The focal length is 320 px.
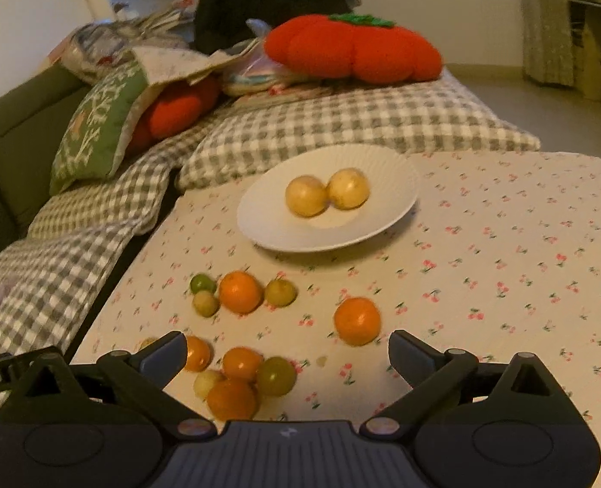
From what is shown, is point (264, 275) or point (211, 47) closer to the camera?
point (264, 275)

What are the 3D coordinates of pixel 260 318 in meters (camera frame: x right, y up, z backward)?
(-0.039, -0.072, -0.302)

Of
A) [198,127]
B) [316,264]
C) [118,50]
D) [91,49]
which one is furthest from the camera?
[118,50]

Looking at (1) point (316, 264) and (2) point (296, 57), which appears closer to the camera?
(1) point (316, 264)

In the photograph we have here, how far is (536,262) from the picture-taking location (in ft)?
0.849

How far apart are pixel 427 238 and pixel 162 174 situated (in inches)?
16.91

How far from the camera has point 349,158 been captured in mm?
423

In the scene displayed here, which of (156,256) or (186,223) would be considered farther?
(186,223)

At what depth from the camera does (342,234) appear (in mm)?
329

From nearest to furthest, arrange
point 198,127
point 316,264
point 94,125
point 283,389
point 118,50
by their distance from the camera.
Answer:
point 283,389 < point 316,264 < point 94,125 < point 198,127 < point 118,50

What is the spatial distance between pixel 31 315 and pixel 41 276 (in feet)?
0.264

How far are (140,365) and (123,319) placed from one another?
0.322m

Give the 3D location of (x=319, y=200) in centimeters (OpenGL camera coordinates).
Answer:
(2.2, 5.1, -37.3)

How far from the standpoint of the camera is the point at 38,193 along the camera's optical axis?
67.8 cm

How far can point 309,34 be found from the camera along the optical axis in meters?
0.499

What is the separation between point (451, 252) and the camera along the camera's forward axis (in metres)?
0.301

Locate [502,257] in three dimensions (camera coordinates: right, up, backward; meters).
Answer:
(0.204, -0.011, -0.278)

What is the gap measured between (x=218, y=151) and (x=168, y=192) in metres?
0.123

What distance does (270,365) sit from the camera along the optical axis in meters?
0.234

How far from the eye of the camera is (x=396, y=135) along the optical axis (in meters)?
0.447

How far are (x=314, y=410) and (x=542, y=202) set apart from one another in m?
0.359

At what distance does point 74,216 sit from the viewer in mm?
570

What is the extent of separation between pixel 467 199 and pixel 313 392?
0.947 feet
